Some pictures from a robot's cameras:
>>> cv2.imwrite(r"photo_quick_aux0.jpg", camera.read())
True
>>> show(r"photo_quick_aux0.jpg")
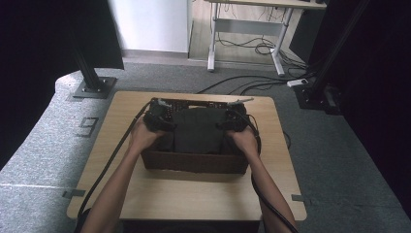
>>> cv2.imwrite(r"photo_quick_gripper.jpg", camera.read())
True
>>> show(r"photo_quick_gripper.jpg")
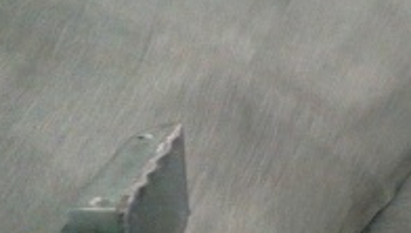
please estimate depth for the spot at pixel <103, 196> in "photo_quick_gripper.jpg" 0.075 m
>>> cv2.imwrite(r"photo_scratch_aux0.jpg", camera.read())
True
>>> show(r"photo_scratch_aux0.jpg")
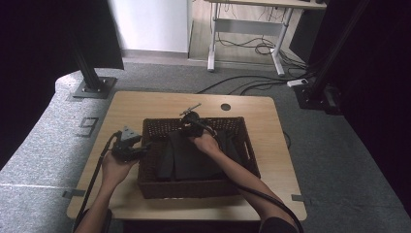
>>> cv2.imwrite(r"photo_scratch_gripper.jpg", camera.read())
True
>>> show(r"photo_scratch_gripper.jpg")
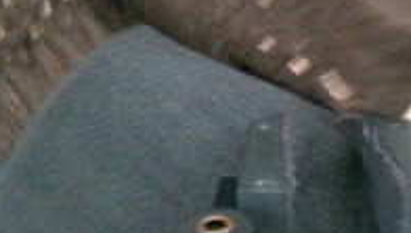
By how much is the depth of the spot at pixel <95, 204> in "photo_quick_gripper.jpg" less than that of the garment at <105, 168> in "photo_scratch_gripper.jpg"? 0.081 m
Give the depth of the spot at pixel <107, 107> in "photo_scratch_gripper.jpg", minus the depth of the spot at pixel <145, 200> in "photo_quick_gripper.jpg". 0.086 m
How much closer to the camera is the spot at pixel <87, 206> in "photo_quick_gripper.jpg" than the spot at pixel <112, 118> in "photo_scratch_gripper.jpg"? 0.090 m
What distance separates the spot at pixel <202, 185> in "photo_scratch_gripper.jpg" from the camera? 0.136 m
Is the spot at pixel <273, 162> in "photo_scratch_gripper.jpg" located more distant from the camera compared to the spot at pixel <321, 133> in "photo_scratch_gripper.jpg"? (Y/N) N
